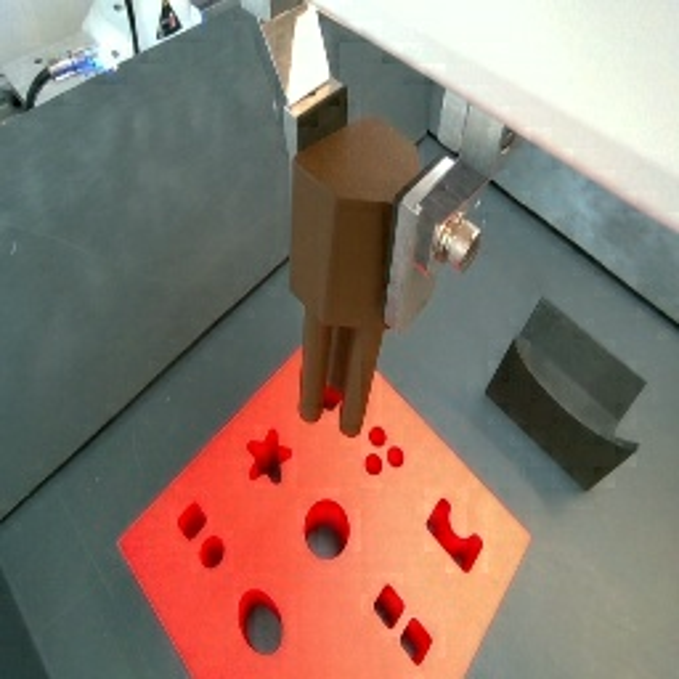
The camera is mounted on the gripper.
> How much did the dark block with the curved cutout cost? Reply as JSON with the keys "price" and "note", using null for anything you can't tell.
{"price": null, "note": "The photo doesn't show what the block cost, so I can't tell."}
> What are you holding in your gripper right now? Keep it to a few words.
A brown block with prongs
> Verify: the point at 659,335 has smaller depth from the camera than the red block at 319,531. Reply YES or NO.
NO.
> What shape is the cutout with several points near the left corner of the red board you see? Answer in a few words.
A star
